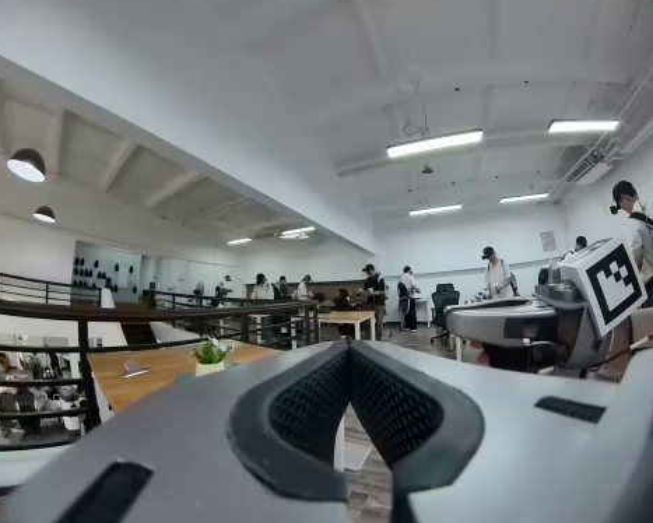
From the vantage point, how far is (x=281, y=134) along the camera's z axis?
243.8 cm

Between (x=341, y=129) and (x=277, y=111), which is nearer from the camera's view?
(x=277, y=111)

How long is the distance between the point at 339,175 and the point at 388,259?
3096 mm

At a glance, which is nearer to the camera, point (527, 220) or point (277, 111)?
point (277, 111)

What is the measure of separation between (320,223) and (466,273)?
437.9 cm

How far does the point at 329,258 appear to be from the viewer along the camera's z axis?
6506mm

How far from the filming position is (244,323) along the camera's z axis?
6.277 ft

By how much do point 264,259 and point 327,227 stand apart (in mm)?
4047

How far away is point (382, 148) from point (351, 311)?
10.066 ft

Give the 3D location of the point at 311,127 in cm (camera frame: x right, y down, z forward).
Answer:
(-27.8, -208.0, 292.5)

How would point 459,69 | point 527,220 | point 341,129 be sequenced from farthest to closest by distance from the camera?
point 527,220 > point 341,129 > point 459,69

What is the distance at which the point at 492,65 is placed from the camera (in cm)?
141.0

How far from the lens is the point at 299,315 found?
349.0 cm

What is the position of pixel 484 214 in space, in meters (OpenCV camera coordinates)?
(4.417, -1.244, 4.868)

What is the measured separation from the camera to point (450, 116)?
241.9 centimetres

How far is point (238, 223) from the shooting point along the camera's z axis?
259.14 inches

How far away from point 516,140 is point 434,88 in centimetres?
195.1

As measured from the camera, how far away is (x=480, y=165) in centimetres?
345.8

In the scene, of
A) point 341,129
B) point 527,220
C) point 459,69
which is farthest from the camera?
point 527,220

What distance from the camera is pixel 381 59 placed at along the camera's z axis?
1.718 meters

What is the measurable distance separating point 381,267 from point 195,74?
230.06 inches

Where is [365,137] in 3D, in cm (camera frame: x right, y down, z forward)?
(62.4, -205.6, 310.2)

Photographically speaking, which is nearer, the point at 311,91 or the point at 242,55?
the point at 242,55
